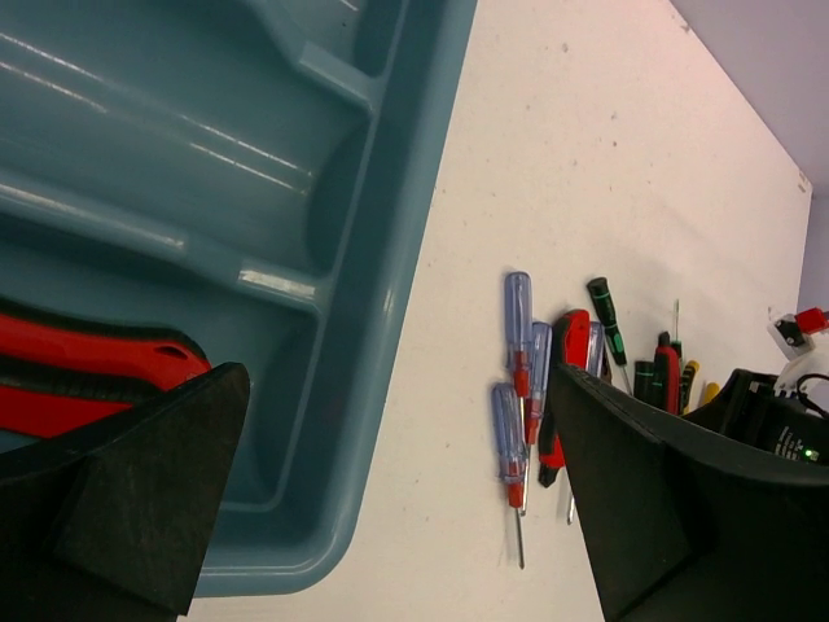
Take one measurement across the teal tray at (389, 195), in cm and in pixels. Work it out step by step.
Physical size ≈ 17.8 cm
Edges: (12, 298), (407, 298)
Apparent size = 407 - 12 = 395 px
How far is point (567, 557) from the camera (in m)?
0.473
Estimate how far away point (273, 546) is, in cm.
21.9
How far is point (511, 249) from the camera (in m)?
0.422
